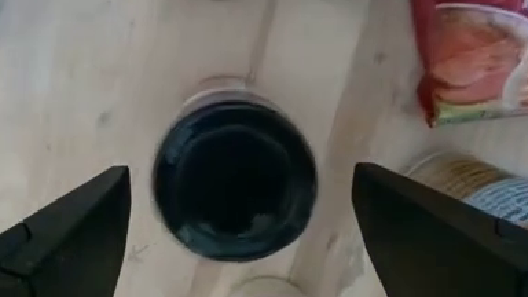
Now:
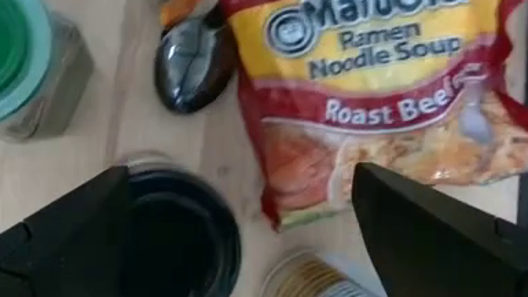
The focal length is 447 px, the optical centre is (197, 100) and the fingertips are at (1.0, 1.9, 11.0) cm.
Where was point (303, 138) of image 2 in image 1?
[489, 26]
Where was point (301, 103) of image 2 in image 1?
out of view
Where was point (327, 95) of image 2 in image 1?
out of view
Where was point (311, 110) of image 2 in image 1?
out of view
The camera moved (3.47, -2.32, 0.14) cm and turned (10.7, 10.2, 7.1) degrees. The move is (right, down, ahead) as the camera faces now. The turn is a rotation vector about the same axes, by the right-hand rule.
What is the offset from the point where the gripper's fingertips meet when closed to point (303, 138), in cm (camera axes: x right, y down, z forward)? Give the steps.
In image 1: (489, 26)
Lens distortion: small
With the camera's turn undone = (489, 26) rotated by (-10.7, -10.2, -7.1) degrees = (377, 86)
Parallax in x = 377 - 303 = 74 px
Pixels from centre = 377 - 197 = 180 px
Depth = (focal length * move right - pixels from centre * move ahead) / parallax = (447 * 3.47 - 180 * 0.14) / 74 = (1551.09 - 25.2) / 74 = 1525.89 / 74 = 20.6 cm
Right of the camera = (x - centre x) * depth / focal length = (303 - 197) * 20.6 / 447 = 4.9 cm
Down from the camera = (y - centre y) * depth / focal length = (138 - 100) * 20.6 / 447 = 1.8 cm
From the fingertips = (right, down, depth) - fingertips = (4.9, 1.8, 20.6) - (1.0, 1.9, 11.0) = (3.9, -0.1, 9.6) cm
Would closing now pinch that exact spot? no
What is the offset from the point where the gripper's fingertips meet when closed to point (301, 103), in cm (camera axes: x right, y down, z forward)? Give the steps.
In image 1: out of view, so can't triangulate
Estimated depth ~ 19.6 cm
Right of the camera = (x - centre x) * depth / focal length = (301 - 197) * 19.6 / 447 = 4.6 cm
Down from the camera = (y - centre y) * depth / focal length = (103 - 100) * 19.6 / 447 = 0.1 cm
From the fingertips = (right, down, depth) - fingertips = (4.6, 0.1, 19.6) - (1.0, 1.9, 11.0) = (3.6, -1.8, 8.6) cm
Would closing now pinch that exact spot? no
